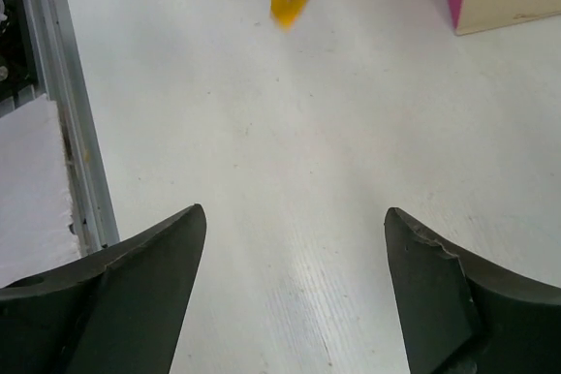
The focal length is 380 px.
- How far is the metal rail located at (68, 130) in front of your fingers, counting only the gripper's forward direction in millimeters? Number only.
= 213
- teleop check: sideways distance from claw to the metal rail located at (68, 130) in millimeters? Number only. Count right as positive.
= -259
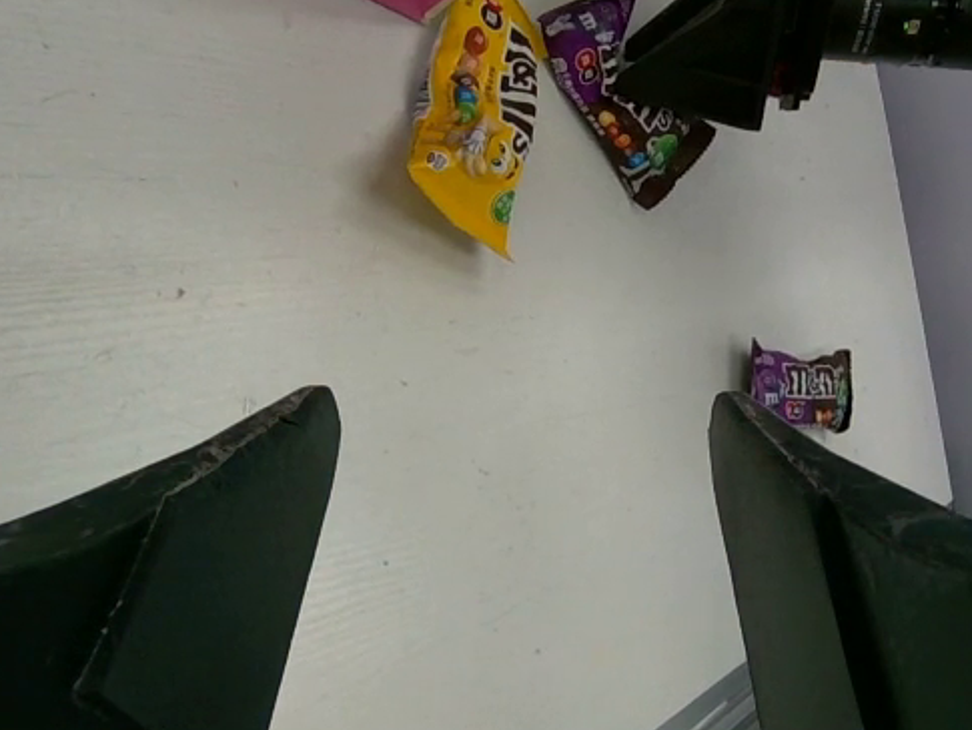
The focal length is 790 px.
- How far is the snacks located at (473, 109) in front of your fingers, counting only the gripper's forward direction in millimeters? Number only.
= 199
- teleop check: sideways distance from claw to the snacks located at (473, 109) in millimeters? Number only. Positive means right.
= -28
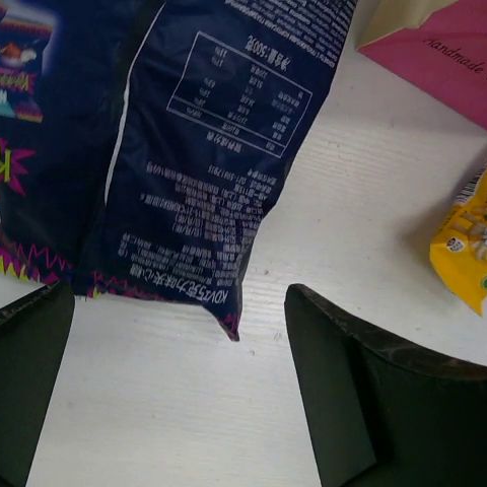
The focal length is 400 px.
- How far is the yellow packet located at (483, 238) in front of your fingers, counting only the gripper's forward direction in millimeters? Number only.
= 66
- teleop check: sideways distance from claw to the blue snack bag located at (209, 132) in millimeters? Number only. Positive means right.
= +13
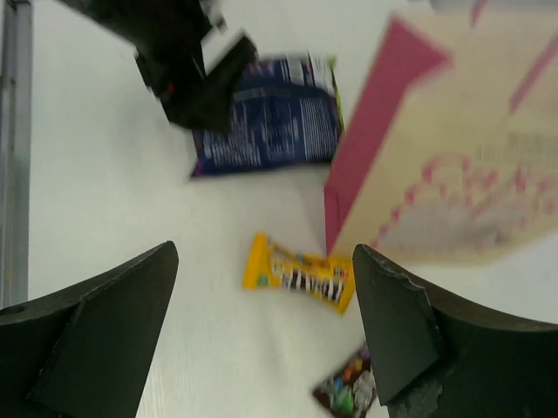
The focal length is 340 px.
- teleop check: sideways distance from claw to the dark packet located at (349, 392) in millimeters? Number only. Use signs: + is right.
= +80
